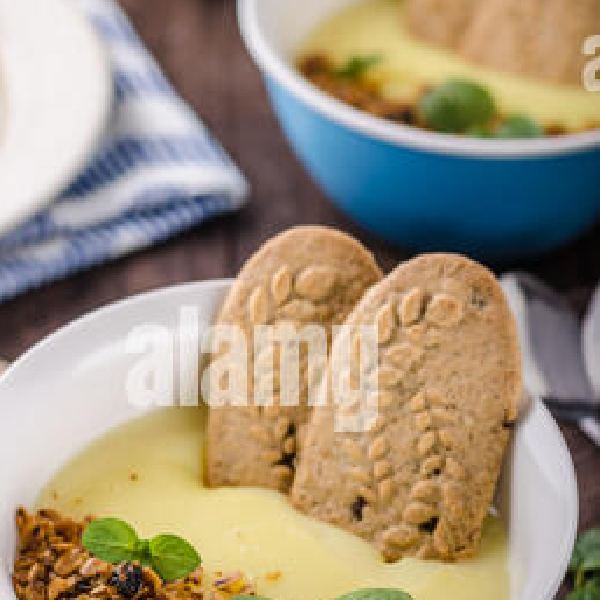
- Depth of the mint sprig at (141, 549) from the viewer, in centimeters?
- 49.8 centimeters or so.
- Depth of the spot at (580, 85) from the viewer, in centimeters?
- 67.9 centimeters or so.
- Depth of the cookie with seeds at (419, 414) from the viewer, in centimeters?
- 51.4 centimeters or so.
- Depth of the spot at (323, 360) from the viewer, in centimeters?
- 53.7 centimeters or so.
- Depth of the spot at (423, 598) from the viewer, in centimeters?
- 50.6 centimeters or so.
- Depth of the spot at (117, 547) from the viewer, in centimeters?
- 49.8 centimeters or so.
